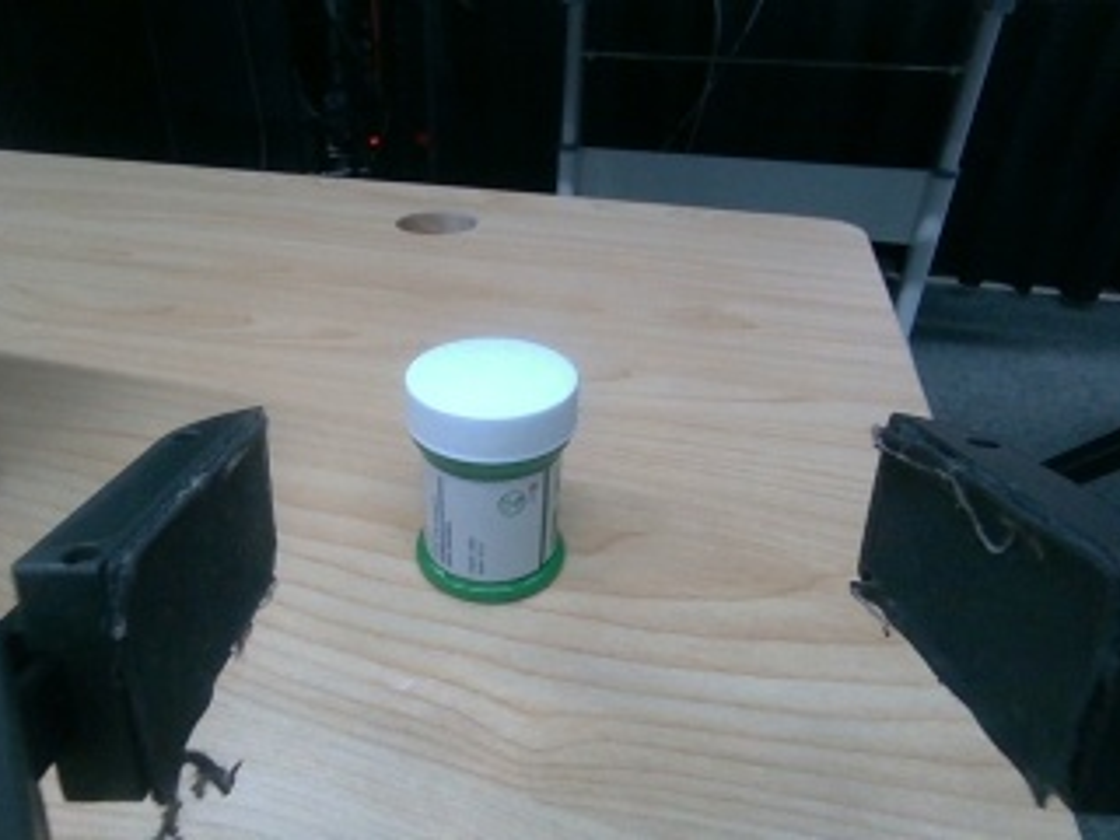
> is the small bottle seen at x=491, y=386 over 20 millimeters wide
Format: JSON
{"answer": true}
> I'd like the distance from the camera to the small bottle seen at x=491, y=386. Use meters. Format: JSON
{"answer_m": 0.169}
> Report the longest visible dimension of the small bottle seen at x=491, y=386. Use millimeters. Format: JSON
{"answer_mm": 63}
